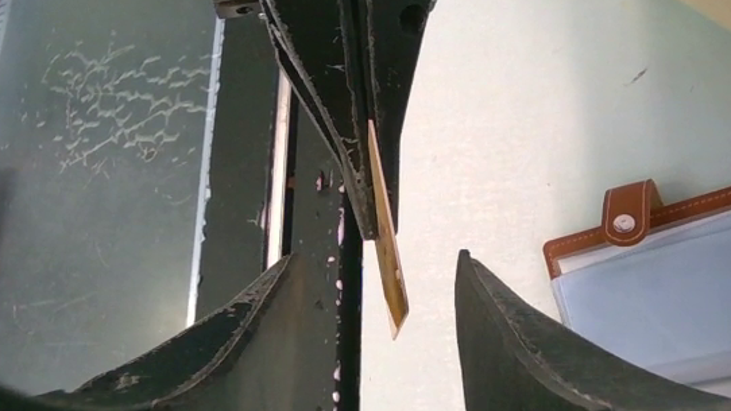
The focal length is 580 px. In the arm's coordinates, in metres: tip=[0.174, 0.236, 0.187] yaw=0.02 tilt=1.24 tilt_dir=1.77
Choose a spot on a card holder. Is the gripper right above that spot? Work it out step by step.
Card holder: at (679, 278)
Going straight down, the gripper lands at: (537, 327)
Error right in the image ≈ 0.069 m
Error up in the image ≈ 0.018 m
Image right, in the arm's axes = (cos(yaw), sin(yaw)) = (cos(0.02), sin(0.02)) = (1.000, 0.020)
Image up, in the arm's axes = (-sin(yaw), cos(yaw)) = (-0.020, 1.000)
Move = error right × image right + error up × image up = 0.069 × (1.000, 0.020) + 0.018 × (-0.020, 1.000) = (0.069, 0.019) m
Target = tip + move = (0.174, 0.236) + (0.069, 0.019) = (0.243, 0.255) m
Distance to move = √(0.069² + 0.019²) = 0.072 m
Lined up (within 0.02 m)? 0.072 ≥ 0.02, so no
